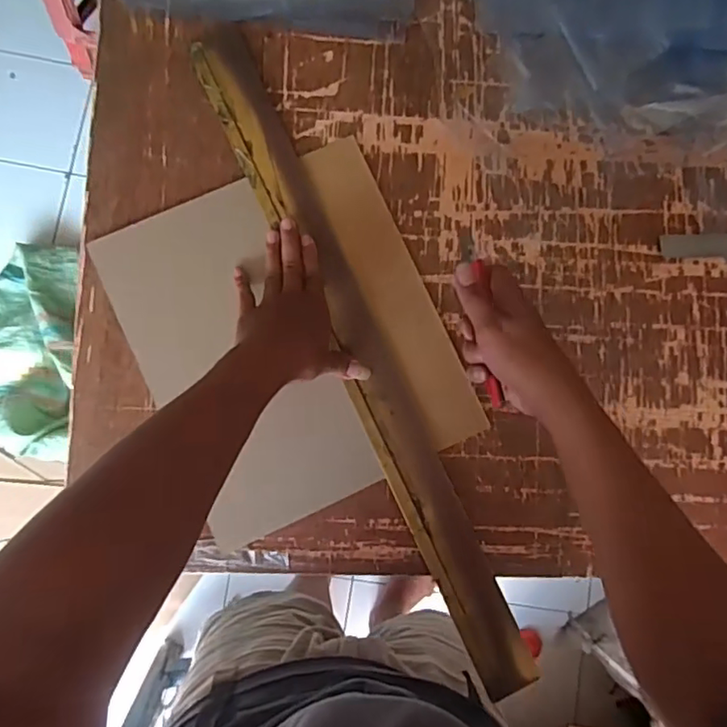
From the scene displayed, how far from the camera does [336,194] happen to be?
0.600 metres

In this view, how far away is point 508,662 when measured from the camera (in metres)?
0.561

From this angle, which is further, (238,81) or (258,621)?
(258,621)

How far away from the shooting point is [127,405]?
1.917 feet

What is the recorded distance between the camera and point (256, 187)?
23.48 inches

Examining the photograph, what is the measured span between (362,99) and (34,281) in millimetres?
1166

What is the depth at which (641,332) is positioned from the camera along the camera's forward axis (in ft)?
2.007

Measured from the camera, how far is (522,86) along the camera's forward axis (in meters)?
0.640

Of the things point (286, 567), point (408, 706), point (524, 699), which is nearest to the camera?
point (408, 706)

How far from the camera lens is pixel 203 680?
588 mm

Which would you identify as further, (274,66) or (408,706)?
(274,66)

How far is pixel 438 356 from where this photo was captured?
59.0 cm

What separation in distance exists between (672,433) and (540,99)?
15.40 inches

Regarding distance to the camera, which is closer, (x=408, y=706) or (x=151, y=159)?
(x=408, y=706)

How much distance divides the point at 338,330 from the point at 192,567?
0.916ft

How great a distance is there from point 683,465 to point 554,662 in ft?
3.540

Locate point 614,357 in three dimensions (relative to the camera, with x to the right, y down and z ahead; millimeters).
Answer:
(266, -6, 605)

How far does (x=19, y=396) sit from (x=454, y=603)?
1263 mm

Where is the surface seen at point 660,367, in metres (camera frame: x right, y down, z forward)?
(0.317, 0.005, 0.611)

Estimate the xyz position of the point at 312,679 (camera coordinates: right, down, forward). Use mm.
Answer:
(-49, 301, 545)

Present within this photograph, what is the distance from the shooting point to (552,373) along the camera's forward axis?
0.434 meters

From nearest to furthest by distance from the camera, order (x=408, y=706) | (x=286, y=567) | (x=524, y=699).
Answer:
(x=408, y=706) < (x=286, y=567) < (x=524, y=699)

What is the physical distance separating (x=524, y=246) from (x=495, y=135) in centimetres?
12.7
